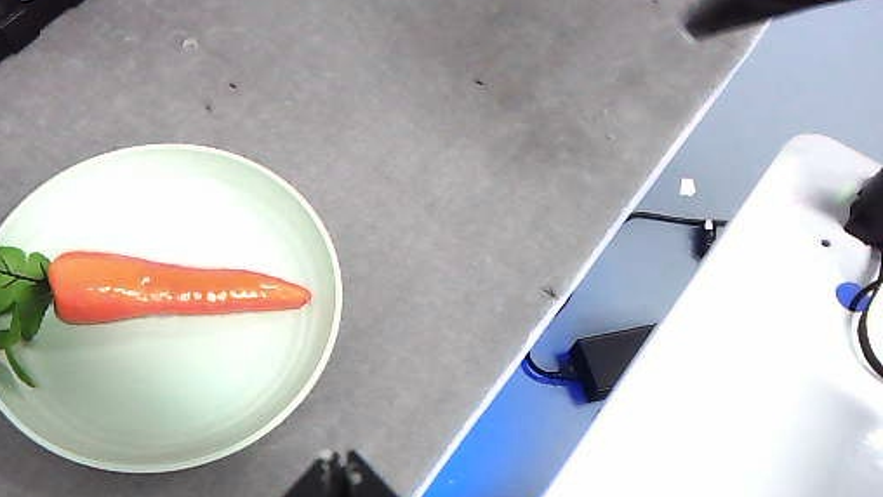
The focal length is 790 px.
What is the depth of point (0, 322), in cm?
43.0
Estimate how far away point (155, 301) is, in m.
0.430
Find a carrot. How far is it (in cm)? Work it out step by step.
Position in the image: (101, 287)
Endpoints: (51, 288), (303, 288)
Size in the image = 303 - 51 = 252 px
Actual size ≈ 13.5 cm
Depth = focal length × actual size / size in the image = 790 × 13.5 / 252 = 42.3 cm
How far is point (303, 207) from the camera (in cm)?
46.0
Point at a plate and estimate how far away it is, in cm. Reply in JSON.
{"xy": [171, 391], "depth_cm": 43.3}
